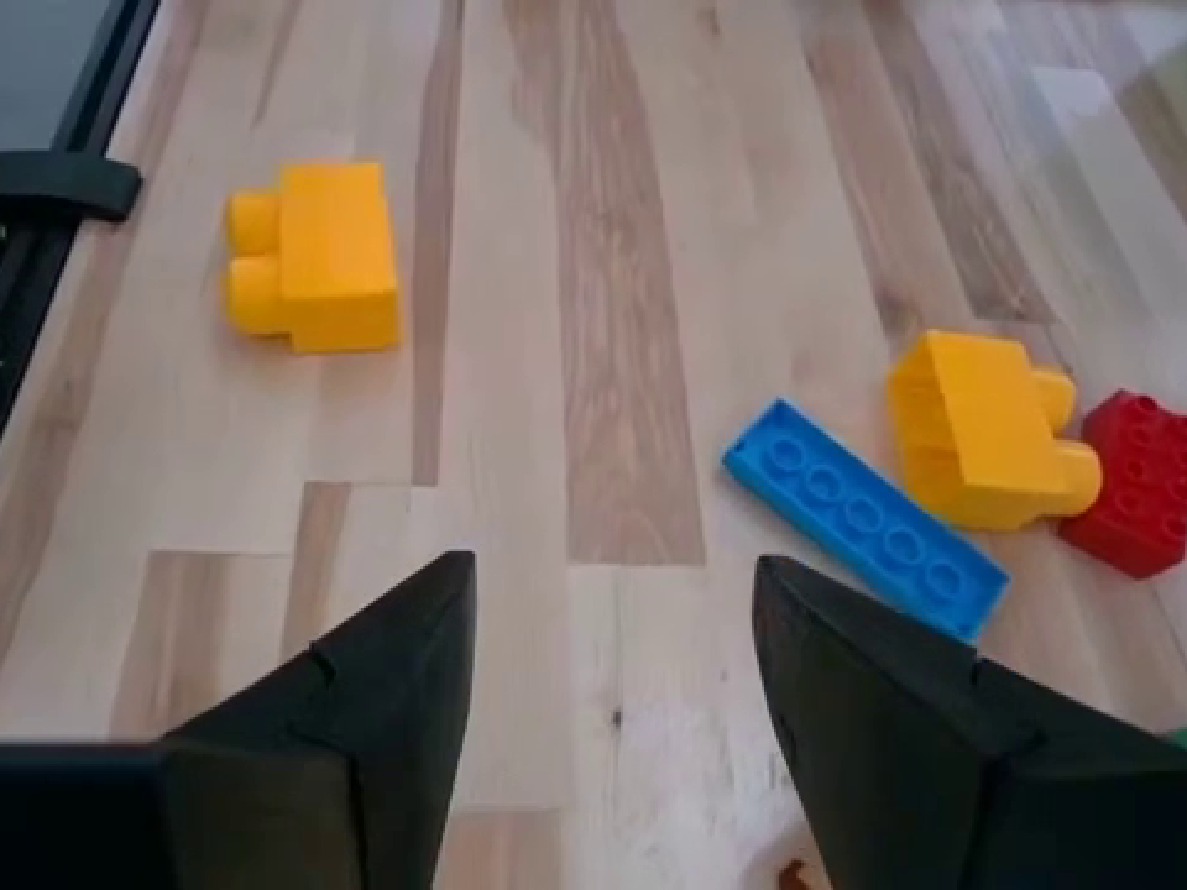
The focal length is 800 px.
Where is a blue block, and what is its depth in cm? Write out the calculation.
Position in the image: (928, 572)
Endpoints: (747, 433), (986, 617)
Span in pixels = sqrt((986 - 747)**2 + (617 - 433)**2) = 302 px
Actual span ~ 9.7 cm
Distance from the camera = focal length * actual span / span in pixels = 800 * 9.7 / 302 = 25.7 cm
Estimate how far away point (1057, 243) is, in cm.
37.0
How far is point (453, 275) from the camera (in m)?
0.317
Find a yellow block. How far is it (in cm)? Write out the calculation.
Position in the image: (995, 478)
Endpoints: (967, 335), (1015, 527)
Span in pixels = sqrt((1015 - 967)**2 + (527 - 335)**2) = 198 px
Actual span ~ 7.1 cm
Distance from the camera = focal length * actual span / span in pixels = 800 * 7.1 / 198 = 28.7 cm
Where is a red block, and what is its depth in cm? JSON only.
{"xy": [1131, 530], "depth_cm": 27.2}
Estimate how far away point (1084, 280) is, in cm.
36.0
